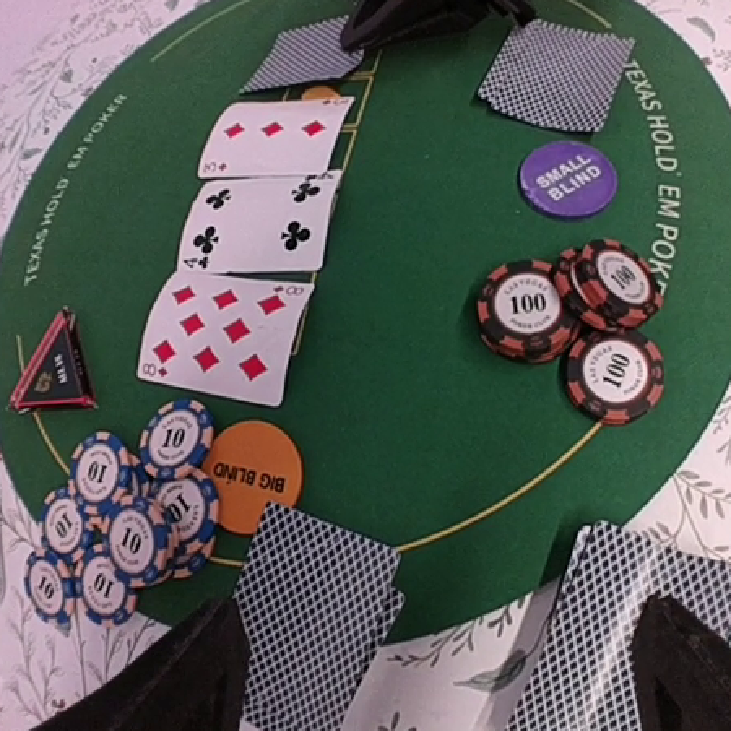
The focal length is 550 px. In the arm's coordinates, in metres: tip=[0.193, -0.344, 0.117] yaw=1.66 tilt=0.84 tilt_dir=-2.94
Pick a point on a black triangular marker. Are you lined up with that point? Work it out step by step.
Black triangular marker: pixel (56, 379)
Spot straight below the gripper: (476, 599)
Error right in the image: about -0.222 m
Error up in the image: about 0.093 m
Image right, in the arm's axes = (cos(yaw), sin(yaw)) = (cos(1.66), sin(1.66)) = (-0.089, 0.996)
Image up, in the arm's axes = (-sin(yaw), cos(yaw)) = (-0.996, -0.089)
Move = error right * image right + error up * image up = -0.222 * (-0.089, 0.996) + 0.093 * (-0.996, -0.089) = (-0.073, -0.229) m
New position = tip + move = (0.193, -0.344) + (-0.073, -0.229) = (0.120, -0.573) m
Distance to move = sqrt((-0.073)^2 + (-0.229)^2) = 0.240 m
Lined up (within 0.02 m)? 0.240 >= 0.02, so no
